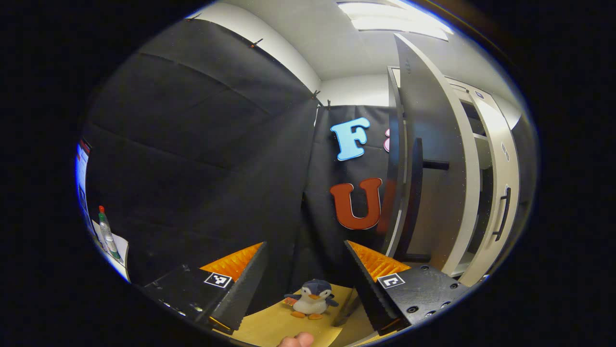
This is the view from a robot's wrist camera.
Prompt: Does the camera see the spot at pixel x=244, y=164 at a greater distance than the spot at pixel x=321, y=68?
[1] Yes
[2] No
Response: 2

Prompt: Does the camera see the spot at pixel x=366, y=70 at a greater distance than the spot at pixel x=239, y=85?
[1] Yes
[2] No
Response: 1

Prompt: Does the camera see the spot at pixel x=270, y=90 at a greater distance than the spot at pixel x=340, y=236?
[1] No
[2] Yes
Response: 1

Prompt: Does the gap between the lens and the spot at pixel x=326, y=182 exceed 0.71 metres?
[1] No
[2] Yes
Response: 2

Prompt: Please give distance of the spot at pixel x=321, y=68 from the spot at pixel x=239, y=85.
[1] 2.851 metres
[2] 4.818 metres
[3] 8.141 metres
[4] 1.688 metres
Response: 4

